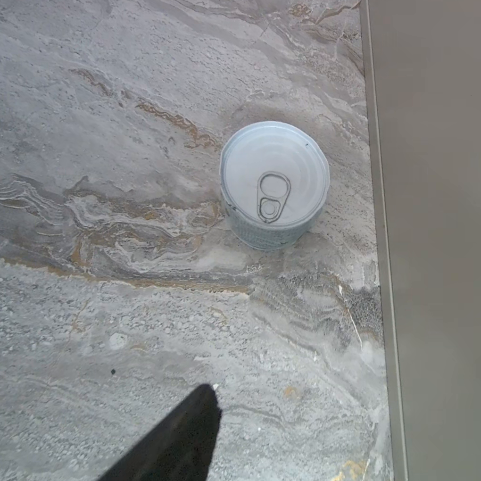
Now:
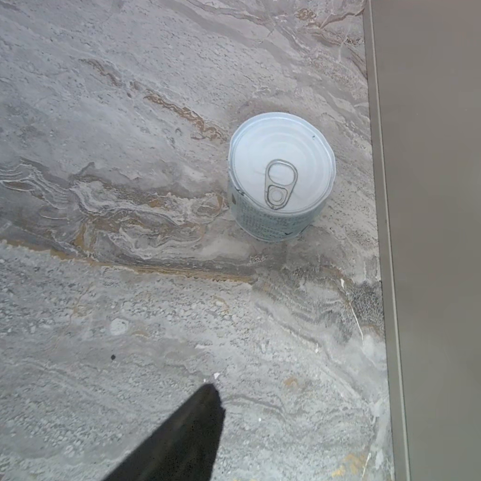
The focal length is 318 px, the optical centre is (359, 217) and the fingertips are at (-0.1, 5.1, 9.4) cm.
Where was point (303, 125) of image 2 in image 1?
[296, 133]
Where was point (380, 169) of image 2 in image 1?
[378, 172]
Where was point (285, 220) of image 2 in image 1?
[278, 233]
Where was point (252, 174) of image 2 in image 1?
[244, 187]
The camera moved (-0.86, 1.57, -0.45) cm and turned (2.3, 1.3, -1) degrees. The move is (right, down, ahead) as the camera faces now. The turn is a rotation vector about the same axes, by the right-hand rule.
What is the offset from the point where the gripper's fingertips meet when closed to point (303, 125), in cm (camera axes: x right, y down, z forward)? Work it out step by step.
In image 1: (296, 133)
Lens distortion: small
Corrected for the turn = (296, 133) rotated by (-2.3, -1.3, 1) degrees = (290, 145)
Parallax in y = 145 - 125 = 20 px
Pixels from centre = 145 - 217 = -72 px
Depth = (focal length × move down - pixels from centre × move ahead) / parallax = (318 × 1.57 - (-72) × (-0.45)) / 20 = (499.26 - 32.4) / 20 = 466.86 / 20 = 23.3 cm
Right of the camera ≈ -4.1 cm
Down from the camera ≈ -6.3 cm
From the fingertips = (right, down, depth) - fingertips = (-4.1, -6.3, 23.3) - (-0.1, 5.1, 9.4) = (-4.0, -11.4, 13.9) cm
Is that point where the fingertips would close? no
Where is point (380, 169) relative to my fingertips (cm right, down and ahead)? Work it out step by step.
In image 1: (378, 172)
Lens distortion: small
Corrected for the turn = (378, 172) rotated by (-2.3, -1.3, 1) degrees = (371, 185)
Parallax in y = 185 - 169 = 16 px
Pixels from centre = 185 - 217 = -32 px
Depth = (focal length × move down - pixels from centre × move ahead) / parallax = (318 × 1.57 - (-32) × (-0.45)) / 16 = (499.26 - 14.4) / 16 = 484.86 / 16 = 30.3 cm
Right of the camera ≈ 2.0 cm
Down from the camera ≈ -4.3 cm
From the fingertips = (right, down, depth) - fingertips = (2.0, -4.3, 30.3) - (-0.1, 5.1, 9.4) = (2.1, -9.4, 20.9) cm
Is that point where the fingertips would close? no
